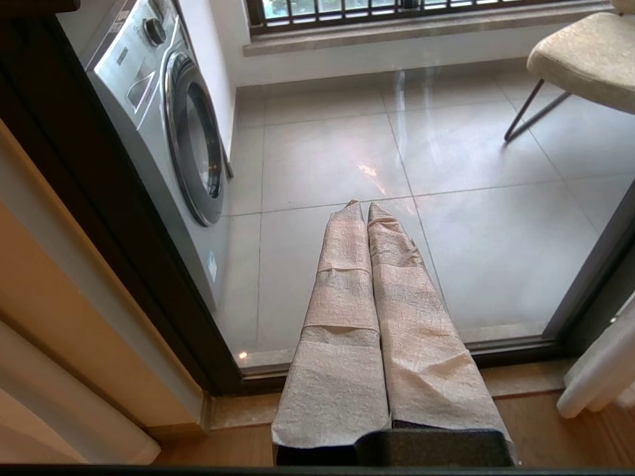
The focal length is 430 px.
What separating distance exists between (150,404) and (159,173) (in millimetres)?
514

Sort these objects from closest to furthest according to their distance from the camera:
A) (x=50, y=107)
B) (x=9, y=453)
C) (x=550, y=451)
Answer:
(x=50, y=107) < (x=9, y=453) < (x=550, y=451)

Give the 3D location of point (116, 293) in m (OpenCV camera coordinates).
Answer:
(-0.352, 0.100, 0.765)

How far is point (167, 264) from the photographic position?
2.502 feet

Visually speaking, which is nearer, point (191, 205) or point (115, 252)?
point (115, 252)

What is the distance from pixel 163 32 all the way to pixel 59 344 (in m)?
0.75

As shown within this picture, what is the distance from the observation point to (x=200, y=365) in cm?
104.1

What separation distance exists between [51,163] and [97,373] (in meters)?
0.45

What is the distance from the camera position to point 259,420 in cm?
114.0

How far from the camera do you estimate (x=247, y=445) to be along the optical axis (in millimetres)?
1108

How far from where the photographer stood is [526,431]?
1.08 m

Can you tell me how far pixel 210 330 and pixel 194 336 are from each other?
4.0cm

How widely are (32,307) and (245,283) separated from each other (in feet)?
2.59

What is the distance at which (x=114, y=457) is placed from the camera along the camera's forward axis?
96.1 centimetres

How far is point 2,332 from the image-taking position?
0.66 metres

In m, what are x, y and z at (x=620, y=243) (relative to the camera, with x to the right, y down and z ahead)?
(0.609, 0.012, 0.846)

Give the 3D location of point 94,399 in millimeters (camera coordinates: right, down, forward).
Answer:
(-444, 325, 866)

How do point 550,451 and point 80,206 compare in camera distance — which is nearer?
point 80,206

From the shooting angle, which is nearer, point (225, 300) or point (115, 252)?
point (115, 252)

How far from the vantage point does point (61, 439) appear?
0.78 m

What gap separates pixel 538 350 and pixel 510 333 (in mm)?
83

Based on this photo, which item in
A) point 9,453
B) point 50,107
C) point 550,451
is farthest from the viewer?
point 550,451

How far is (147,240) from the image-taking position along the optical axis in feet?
2.34
